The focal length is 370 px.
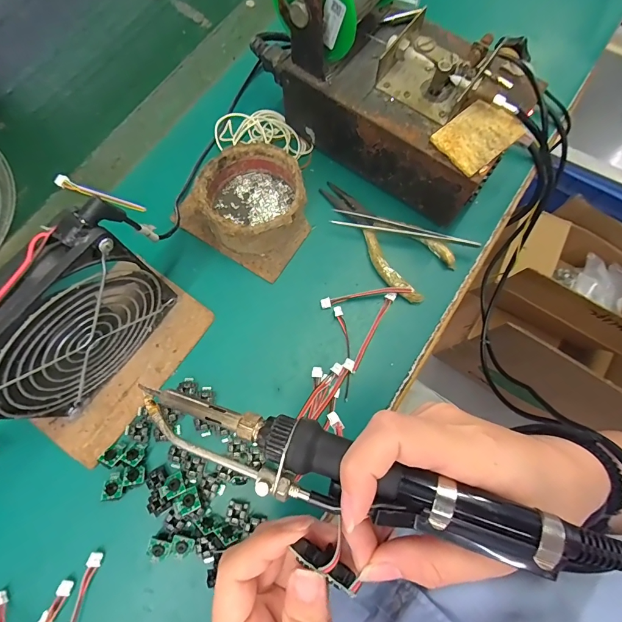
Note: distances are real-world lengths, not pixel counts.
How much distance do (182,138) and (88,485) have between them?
302mm

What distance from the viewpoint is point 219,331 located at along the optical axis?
0.995 ft

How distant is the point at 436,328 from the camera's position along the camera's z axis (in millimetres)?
307

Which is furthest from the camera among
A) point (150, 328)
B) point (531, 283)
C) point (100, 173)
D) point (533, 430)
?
point (531, 283)

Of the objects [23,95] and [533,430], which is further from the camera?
[23,95]

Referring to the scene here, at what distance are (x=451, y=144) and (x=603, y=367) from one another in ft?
2.625

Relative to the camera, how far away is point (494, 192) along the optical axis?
37.2 centimetres

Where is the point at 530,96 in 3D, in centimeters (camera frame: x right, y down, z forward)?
(16.4, -16.0, 27.4)

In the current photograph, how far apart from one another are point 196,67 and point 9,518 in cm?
41.8

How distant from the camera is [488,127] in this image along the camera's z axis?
0.266m

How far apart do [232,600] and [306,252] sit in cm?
24.1

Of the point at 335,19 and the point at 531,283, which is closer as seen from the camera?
the point at 335,19

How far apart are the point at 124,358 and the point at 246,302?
10.3 cm

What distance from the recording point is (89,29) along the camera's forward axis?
0.389 metres

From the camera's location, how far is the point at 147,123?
0.352 metres

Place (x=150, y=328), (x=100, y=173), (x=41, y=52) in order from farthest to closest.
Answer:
(x=41, y=52) > (x=100, y=173) > (x=150, y=328)

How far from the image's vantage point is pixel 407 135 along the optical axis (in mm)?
271

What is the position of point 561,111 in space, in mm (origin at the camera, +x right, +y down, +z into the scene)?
(243, -193, 356)

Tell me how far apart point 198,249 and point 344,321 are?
142mm

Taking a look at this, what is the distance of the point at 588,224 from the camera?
2.550 feet

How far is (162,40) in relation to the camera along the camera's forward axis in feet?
1.268

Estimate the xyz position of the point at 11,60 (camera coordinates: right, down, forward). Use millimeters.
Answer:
(-304, -255, 374)
